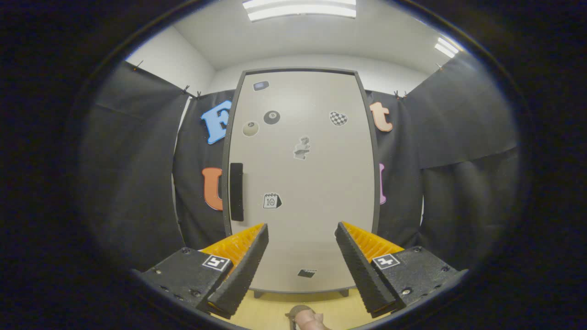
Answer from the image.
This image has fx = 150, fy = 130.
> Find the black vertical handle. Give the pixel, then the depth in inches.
x=236, y=191, 12.3 in
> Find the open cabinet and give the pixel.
I can't spot any open cabinet.
